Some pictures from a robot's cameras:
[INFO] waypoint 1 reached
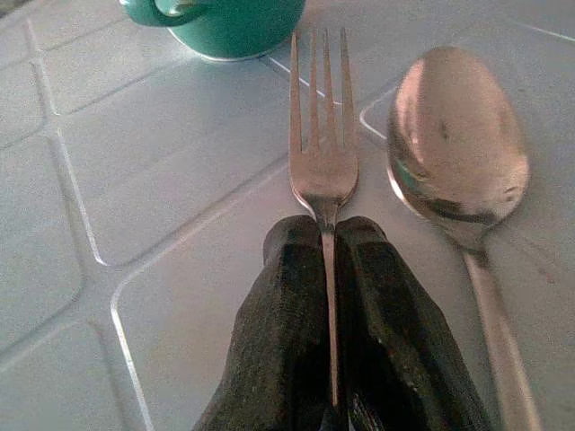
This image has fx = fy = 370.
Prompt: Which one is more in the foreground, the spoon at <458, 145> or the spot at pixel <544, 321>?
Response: The spot at pixel <544, 321> sits closer.

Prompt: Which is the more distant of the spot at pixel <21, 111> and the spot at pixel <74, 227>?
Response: The spot at pixel <21, 111> is deeper.

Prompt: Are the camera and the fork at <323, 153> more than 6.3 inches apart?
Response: no

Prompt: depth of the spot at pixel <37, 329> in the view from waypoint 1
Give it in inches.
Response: It's about 3.8 inches away.

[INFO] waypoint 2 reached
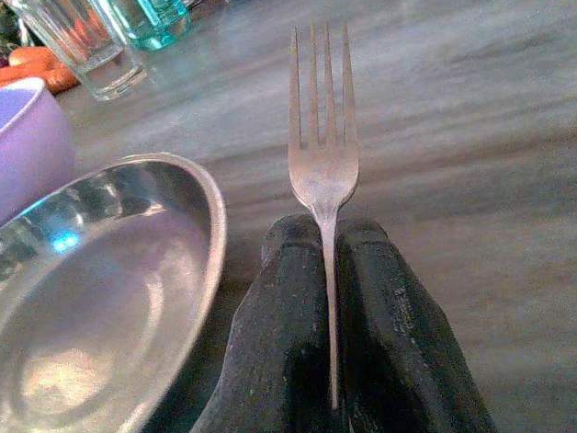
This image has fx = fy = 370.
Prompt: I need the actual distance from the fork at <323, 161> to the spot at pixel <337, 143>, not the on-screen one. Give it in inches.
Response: Looks like 0.5 inches.

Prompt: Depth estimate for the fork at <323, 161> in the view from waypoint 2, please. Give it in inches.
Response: Roughly 4.8 inches.

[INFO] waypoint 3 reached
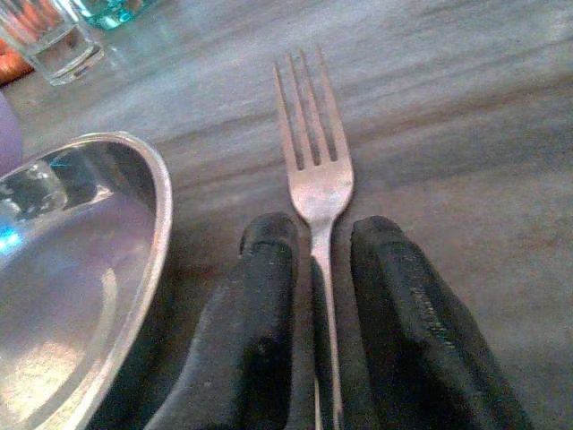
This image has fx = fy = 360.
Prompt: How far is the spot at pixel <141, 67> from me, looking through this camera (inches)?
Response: The spot at pixel <141, 67> sits about 10.3 inches away.

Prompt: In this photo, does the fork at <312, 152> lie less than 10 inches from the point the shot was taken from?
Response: yes

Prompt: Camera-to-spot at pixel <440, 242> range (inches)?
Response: Around 3.5 inches.

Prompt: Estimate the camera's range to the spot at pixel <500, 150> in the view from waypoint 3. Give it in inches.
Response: 4.0 inches, roughly.

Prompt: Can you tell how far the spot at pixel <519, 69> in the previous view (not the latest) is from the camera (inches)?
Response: That's 6.0 inches.

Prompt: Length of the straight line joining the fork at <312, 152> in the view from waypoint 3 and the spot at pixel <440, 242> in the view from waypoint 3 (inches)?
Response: That's roughly 2.5 inches.

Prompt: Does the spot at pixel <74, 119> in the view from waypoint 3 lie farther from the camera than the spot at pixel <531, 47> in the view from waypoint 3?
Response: yes

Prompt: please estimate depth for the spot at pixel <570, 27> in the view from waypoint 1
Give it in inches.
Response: Roughly 6.3 inches from the viewpoint.

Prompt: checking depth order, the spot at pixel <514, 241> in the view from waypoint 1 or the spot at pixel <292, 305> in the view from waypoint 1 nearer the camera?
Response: The spot at pixel <292, 305> in the view from waypoint 1, I think.

